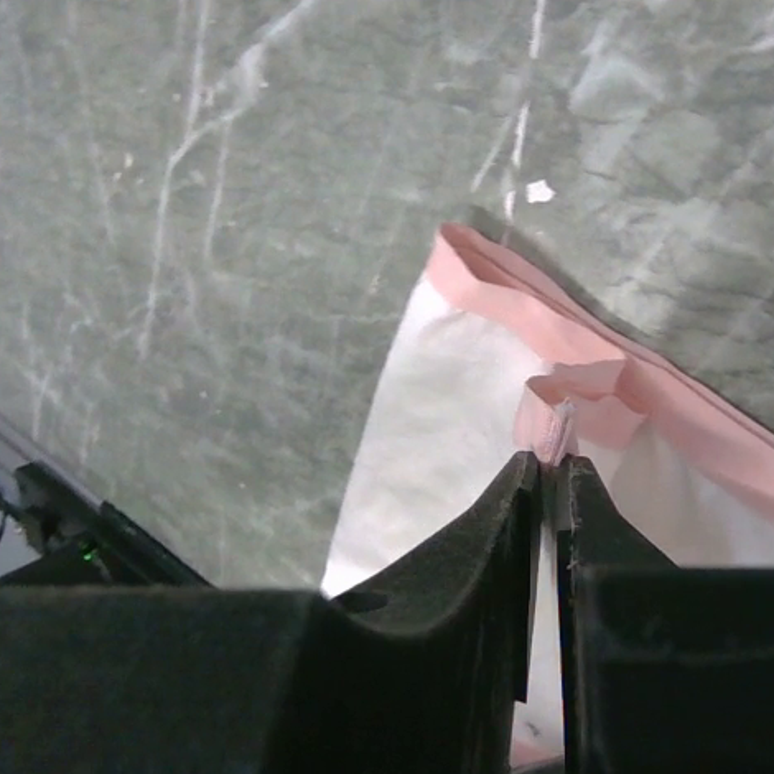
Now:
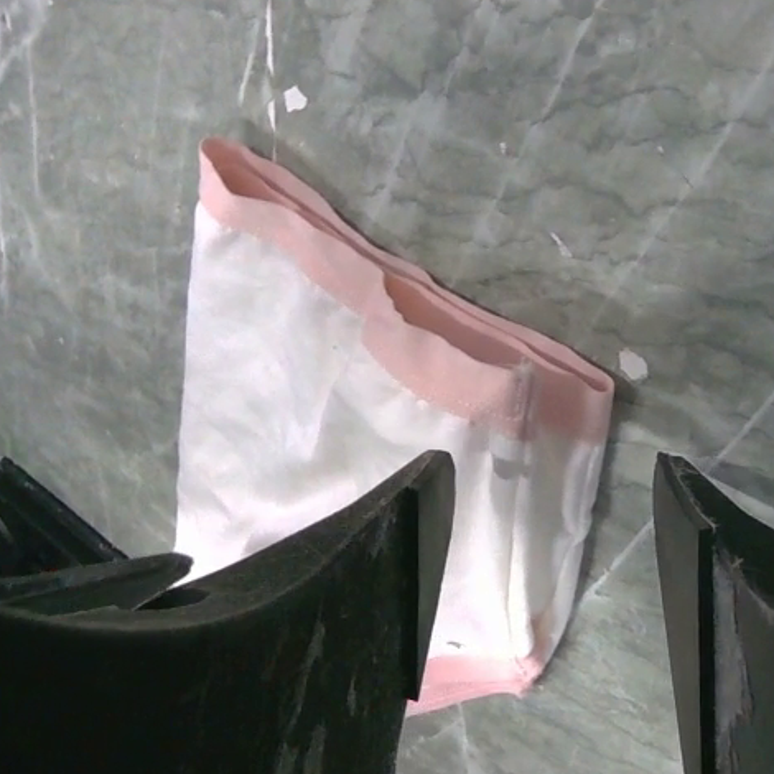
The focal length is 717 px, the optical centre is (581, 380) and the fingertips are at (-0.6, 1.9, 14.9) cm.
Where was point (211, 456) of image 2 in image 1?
[381, 517]
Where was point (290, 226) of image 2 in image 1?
[528, 310]
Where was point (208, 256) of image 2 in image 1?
[425, 331]
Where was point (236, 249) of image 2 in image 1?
[457, 326]
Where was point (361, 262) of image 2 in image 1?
[606, 348]
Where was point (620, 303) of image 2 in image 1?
out of view
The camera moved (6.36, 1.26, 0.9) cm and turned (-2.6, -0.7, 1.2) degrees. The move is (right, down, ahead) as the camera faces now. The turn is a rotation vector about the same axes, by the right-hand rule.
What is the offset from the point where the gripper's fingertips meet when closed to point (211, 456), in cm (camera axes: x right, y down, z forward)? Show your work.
In image 1: (381, 517)
Lens distortion: small
Corrected for the turn = (381, 517) rotated by (2.6, 0.7, -1.2) degrees = (394, 487)
Parallax in x = 394 - 211 = 183 px
Pixels from centre = 394 - 581 = -187 px
Depth = (focal length * move right - pixels from centre * move ahead) / parallax = (717 * 6.36 - (-187) * 0.9) / 183 = (4560.12 - (-168.3)) / 183 = 4728.42 / 183 = 25.8 cm
Right of the camera = (x - centre x) * depth / focal length = (211 - 581) * 25.8 / 717 = -13.3 cm
Down from the camera = (y - centre y) * depth / focal length = (456 - 380) * 25.8 / 717 = 2.7 cm
Offset = (right, down, depth) - fingertips = (-13.3, 2.7, 25.8) - (-0.6, 1.9, 14.9) = (-12.7, 0.8, 10.9) cm
Between the fingers? no
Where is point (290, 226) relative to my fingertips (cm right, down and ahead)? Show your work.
In image 1: (528, 310)
Lens distortion: small
Corrected for the turn = (528, 310) rotated by (2.6, 0.7, -1.2) degrees = (535, 278)
Parallax in x = 535 - 290 = 245 px
Pixels from centre = 535 - 581 = -46 px
Depth = (focal length * move right - pixels from centre * move ahead) / parallax = (717 * 6.36 - (-46) * 0.9) / 245 = (4560.12 - (-41.4)) / 245 = 4601.52 / 245 = 18.8 cm
Right of the camera = (x - centre x) * depth / focal length = (290 - 581) * 18.8 / 717 = -7.6 cm
Down from the camera = (y - centre y) * depth / focal length = (226 - 380) * 18.8 / 717 = -4.0 cm
Offset = (right, down, depth) - fingertips = (-7.6, -4.0, 18.8) - (-0.6, 1.9, 14.9) = (-7.0, -5.9, 3.9) cm
Between the fingers? no
